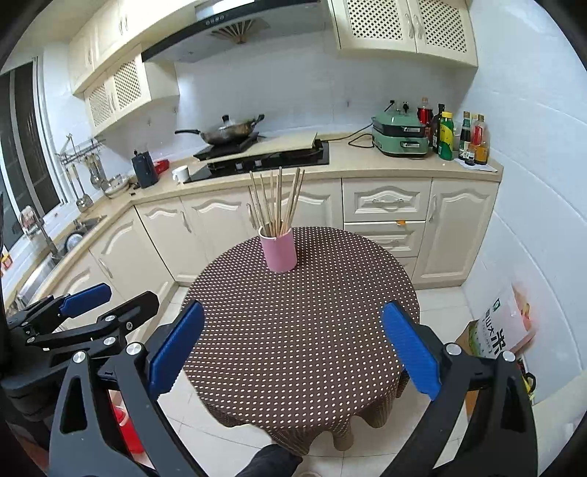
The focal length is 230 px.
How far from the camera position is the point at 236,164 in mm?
1009

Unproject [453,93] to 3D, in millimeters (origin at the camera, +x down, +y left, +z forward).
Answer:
(-906, -995, 914)

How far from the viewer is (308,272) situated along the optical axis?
21.75 inches

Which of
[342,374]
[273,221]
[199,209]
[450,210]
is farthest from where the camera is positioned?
[199,209]

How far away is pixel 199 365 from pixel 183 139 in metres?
1.562

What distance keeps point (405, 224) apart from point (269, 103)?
1.047m

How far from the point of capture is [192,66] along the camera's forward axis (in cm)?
106.2

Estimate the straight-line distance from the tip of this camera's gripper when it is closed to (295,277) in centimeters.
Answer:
41.8

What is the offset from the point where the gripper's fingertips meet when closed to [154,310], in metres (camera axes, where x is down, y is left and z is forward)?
(0.014, 0.098, 0.002)

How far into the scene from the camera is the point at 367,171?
834 millimetres

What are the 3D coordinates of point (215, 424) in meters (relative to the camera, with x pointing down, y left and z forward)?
(0.885, 0.370, 0.758)

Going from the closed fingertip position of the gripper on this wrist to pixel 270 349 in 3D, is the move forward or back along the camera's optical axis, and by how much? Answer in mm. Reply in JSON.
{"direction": "forward", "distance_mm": 264}

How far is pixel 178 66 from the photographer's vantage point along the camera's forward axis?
1055mm

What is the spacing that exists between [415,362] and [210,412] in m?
0.502

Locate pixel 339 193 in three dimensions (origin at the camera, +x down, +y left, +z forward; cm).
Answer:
(-18.9, -19.2, 92.0)

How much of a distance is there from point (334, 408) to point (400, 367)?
0.439 ft

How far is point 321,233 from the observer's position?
0.674 m

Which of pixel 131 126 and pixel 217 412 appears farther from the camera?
pixel 131 126

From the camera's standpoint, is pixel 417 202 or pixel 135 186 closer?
pixel 417 202

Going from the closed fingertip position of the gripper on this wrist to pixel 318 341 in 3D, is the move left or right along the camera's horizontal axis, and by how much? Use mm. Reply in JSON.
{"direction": "right", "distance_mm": 46}

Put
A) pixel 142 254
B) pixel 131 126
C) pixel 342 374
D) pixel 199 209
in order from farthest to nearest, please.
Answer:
pixel 131 126
pixel 142 254
pixel 199 209
pixel 342 374

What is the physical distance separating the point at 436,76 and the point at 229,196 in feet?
4.606

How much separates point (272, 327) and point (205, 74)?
1.514 metres

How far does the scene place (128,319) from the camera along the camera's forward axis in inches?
4.04

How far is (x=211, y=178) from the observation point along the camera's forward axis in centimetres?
102.6

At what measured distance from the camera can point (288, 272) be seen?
563 mm
